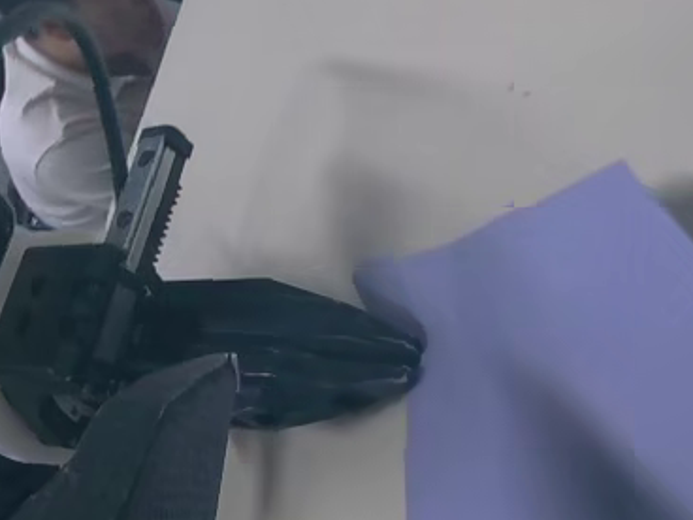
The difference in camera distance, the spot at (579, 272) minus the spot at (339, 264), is -0.11 m.
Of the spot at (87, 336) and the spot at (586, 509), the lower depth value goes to the spot at (586, 509).
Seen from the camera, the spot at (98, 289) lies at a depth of 0.18 m.
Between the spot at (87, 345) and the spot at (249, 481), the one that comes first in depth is the spot at (87, 345).
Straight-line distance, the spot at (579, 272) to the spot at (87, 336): 0.12 m.
